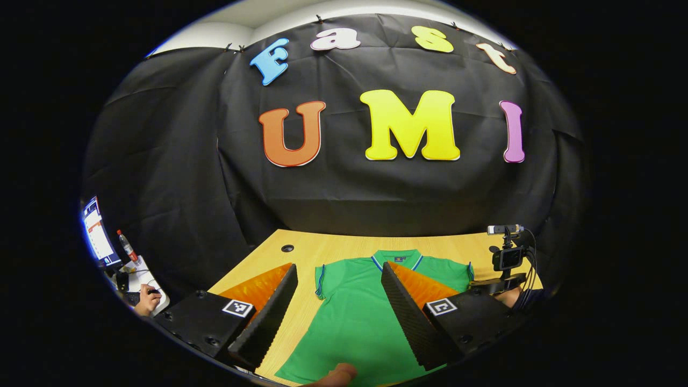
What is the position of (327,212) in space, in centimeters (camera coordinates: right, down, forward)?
(-6.3, 6.7, 69.8)

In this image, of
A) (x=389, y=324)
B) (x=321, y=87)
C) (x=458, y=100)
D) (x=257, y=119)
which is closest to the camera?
(x=389, y=324)

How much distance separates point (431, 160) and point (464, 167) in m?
0.134

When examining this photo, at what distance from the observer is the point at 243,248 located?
77.9 centimetres

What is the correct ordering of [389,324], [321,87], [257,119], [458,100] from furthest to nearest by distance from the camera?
1. [257,119]
2. [321,87]
3. [458,100]
4. [389,324]

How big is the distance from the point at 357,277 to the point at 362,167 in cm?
40.9

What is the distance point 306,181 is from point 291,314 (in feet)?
1.729

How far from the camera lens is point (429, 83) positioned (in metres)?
0.435

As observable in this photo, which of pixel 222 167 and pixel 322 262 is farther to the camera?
pixel 222 167

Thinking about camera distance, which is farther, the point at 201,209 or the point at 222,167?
the point at 222,167

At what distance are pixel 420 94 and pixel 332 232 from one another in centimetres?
72.7

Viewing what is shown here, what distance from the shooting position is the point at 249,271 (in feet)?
1.532

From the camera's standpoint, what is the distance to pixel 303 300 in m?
0.371

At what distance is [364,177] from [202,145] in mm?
725

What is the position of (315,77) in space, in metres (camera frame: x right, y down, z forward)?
(-0.111, -0.558, 0.533)

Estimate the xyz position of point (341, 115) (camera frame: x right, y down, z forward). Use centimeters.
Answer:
(-0.5, -34.0, 56.1)

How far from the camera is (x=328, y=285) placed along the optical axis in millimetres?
429

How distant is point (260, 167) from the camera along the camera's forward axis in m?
0.684

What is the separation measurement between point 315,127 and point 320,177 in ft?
0.727

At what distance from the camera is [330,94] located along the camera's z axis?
0.545 metres

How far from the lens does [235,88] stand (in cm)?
56.4

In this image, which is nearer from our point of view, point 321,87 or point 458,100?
point 458,100

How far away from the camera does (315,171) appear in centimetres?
64.1
